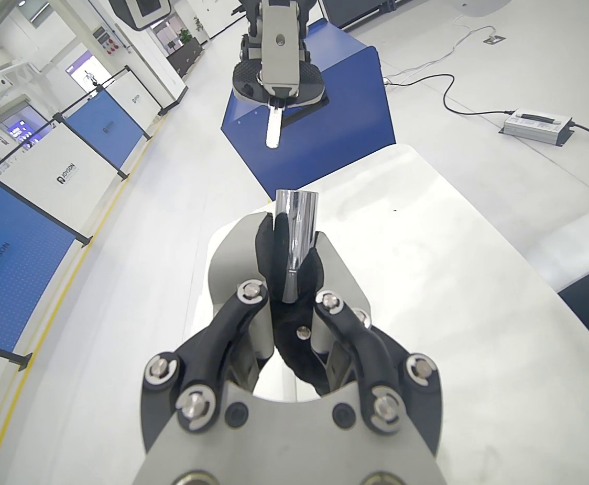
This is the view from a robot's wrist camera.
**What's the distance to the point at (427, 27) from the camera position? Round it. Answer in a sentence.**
From where the picture was taken, the point at (427, 27) is about 2.4 m away.

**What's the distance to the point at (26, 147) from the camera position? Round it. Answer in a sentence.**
From where the picture was taken, the point at (26, 147) is about 3.0 m away.

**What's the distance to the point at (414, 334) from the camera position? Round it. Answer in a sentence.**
From where the picture was taken, the point at (414, 334) is about 0.4 m away.

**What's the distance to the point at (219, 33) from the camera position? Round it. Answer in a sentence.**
From where the picture was taken, the point at (219, 33) is about 6.2 m away.

